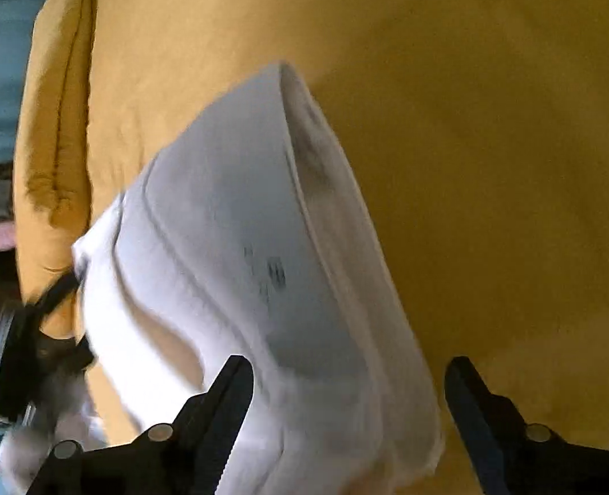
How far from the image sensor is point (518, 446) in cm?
6.4

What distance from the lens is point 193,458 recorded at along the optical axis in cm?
7.5

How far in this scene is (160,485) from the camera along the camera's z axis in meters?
0.062

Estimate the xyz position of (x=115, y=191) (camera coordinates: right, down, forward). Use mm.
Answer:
(-278, -85, 463)

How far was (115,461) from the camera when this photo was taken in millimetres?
69

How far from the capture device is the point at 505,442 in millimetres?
66

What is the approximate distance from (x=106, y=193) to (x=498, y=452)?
1.886ft

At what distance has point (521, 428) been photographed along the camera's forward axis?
6.9 centimetres

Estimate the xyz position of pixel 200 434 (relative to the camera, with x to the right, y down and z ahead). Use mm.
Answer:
(-29, 48, 81)

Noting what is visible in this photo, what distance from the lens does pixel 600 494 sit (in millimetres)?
46

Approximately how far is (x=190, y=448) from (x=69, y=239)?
2.132 ft

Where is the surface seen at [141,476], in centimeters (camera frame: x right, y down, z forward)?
(-4.0, 5.2, 6.4)

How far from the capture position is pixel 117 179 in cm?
45.5

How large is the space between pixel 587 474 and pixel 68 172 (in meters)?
0.752

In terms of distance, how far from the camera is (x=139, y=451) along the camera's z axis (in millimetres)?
73
